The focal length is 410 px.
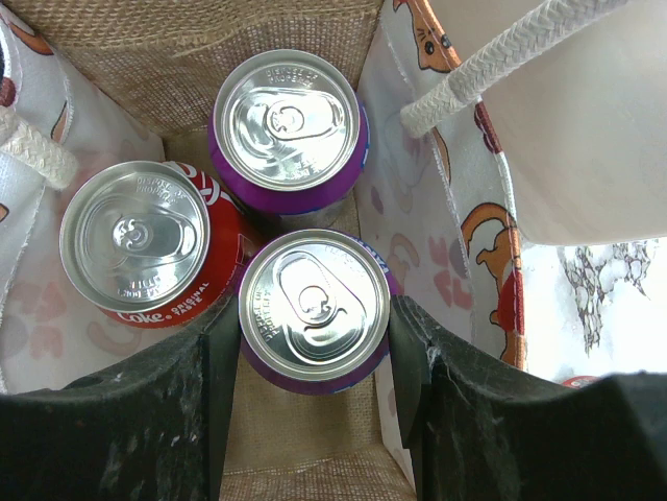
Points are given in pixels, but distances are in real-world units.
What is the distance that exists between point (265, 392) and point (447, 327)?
0.437ft

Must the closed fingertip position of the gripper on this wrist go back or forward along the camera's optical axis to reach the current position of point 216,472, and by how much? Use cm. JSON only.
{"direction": "back", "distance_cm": 4.0}

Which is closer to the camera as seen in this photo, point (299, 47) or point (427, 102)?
point (427, 102)

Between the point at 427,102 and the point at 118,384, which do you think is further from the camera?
the point at 427,102

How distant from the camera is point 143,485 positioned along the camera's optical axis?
7.0cm

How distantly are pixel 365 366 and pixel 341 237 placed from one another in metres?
0.044

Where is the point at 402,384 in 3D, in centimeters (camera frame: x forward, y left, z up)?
(12.2, -2.0, -3.9)

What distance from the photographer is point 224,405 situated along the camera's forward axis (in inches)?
4.68

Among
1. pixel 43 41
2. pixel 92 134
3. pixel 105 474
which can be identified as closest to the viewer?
pixel 105 474

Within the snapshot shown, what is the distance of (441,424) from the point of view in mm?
82

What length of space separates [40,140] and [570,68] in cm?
15.5

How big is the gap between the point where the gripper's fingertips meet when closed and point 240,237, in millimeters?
37

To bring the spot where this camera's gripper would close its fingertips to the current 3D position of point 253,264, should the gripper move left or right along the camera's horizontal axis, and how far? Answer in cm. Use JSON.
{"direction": "left", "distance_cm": 1.9}

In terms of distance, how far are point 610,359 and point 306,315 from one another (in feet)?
0.803

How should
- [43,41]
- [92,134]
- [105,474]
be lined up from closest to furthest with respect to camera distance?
1. [105,474]
2. [43,41]
3. [92,134]

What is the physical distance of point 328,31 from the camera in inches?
6.04

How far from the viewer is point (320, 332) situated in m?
0.129

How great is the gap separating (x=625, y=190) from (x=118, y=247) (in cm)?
15.9

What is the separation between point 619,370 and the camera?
271 mm

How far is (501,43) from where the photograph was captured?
0.103 m

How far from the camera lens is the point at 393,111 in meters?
0.167

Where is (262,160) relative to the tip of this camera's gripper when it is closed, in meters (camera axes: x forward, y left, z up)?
(0.003, 0.020, 0.052)

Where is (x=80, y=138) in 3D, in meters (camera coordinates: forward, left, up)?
(0.147, 0.092, 0.041)

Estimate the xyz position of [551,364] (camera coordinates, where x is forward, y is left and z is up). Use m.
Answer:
(0.269, -0.143, -0.074)

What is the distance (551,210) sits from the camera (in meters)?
0.151

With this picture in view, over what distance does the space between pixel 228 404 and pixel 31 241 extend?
84 mm
